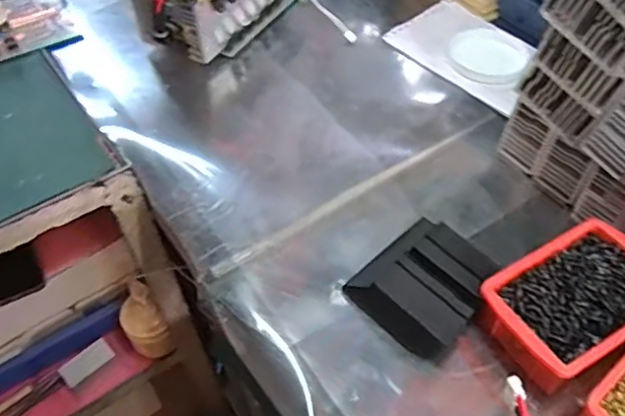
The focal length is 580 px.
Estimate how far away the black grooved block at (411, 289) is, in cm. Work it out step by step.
Edges: (462, 237), (384, 331)
Actual size ≈ 11.1 cm
Size in the image = √((462 − 384)² + (331 − 237)²) = 122 px
Depth = focal length × actual size / size in the image = 580 × 11.1 / 122 = 52.8 cm
